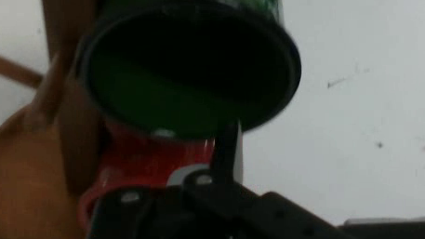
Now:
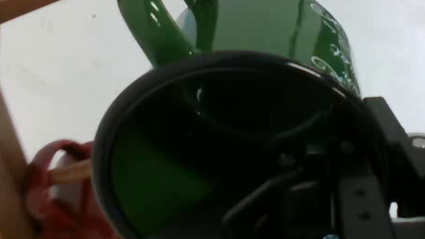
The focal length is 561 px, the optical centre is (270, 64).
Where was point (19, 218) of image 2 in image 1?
[88, 133]
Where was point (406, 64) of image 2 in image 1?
out of view
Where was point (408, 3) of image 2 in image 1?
out of view
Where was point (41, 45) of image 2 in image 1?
out of view
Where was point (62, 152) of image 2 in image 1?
hidden
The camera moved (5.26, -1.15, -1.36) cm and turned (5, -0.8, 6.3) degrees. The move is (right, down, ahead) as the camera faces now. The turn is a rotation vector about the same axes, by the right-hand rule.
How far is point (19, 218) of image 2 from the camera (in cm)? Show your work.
Same point in image 1: (88, 133)
Lens distortion: small
Corrected for the turn = (88, 133) rotated by (-5, 0.8, -6.3) degrees = (105, 202)
Parallax in x = 105 - 19 = 86 px
Pixels from centre = 105 - 270 = -165 px
Depth = (focal length · move right - pixels from centre · move ahead) / parallax = (561 · 5.26 - (-165) · (-1.36)) / 86 = (2950.86 - 224.4) / 86 = 2726.46 / 86 = 31.7 cm
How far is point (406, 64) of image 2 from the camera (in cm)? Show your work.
Same point in image 1: out of view, so can't triangulate
Depth ≈ 60.8 cm
